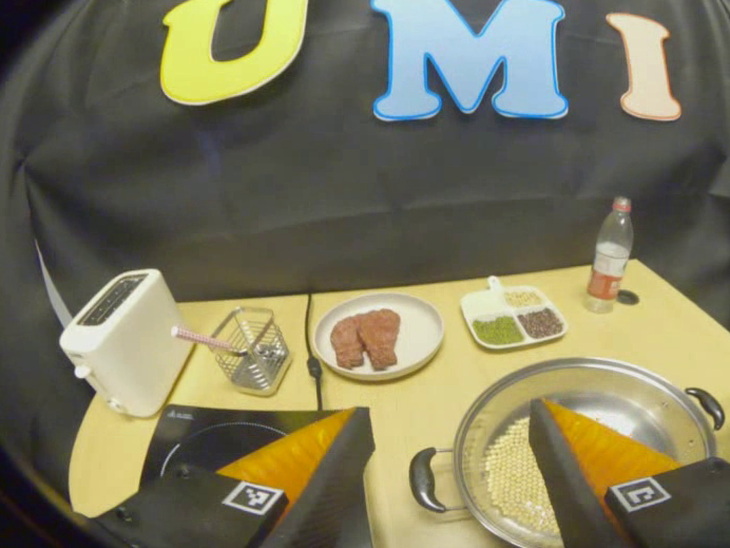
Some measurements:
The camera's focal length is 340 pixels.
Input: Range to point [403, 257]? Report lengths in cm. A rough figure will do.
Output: 69 cm
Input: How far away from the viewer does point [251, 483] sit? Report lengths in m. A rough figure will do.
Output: 0.08 m
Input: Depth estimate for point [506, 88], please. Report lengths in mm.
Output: 491 mm
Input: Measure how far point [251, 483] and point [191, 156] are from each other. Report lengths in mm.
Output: 688 mm
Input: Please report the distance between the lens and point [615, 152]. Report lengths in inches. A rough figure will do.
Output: 21 in
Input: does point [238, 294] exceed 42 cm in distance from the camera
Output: yes
